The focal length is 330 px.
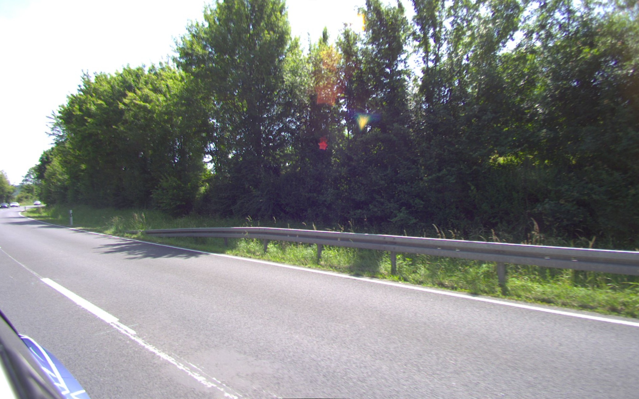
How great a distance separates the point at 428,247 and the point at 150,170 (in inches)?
967

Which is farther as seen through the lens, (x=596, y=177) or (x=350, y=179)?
(x=350, y=179)

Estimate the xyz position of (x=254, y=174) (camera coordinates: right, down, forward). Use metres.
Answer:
(-3.00, -1.19, 16.63)

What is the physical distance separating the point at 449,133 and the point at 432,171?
1366 millimetres

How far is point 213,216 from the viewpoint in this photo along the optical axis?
1887cm

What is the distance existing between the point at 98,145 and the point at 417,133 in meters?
31.3

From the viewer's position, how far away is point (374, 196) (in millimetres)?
11438

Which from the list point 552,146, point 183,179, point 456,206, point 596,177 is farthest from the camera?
point 183,179

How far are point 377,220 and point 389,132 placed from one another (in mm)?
3203

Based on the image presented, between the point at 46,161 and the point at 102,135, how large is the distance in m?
51.7

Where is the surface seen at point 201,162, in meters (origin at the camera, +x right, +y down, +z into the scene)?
(-7.18, -2.19, 21.07)

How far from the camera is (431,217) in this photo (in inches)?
401

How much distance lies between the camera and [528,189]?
8.62m

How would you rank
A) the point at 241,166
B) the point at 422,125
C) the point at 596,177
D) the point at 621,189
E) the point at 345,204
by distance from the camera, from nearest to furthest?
1. the point at 621,189
2. the point at 596,177
3. the point at 422,125
4. the point at 345,204
5. the point at 241,166

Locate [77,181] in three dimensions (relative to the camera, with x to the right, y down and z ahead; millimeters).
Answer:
(-31224, -2152, 43714)

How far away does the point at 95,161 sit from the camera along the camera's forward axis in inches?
1308

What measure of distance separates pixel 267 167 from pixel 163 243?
21.0ft

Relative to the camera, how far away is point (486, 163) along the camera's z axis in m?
9.45

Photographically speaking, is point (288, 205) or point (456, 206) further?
point (288, 205)

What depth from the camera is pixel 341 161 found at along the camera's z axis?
12464 millimetres

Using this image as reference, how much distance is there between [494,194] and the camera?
9.00 meters

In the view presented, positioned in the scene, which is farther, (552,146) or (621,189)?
(552,146)

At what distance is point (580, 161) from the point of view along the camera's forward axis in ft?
27.2
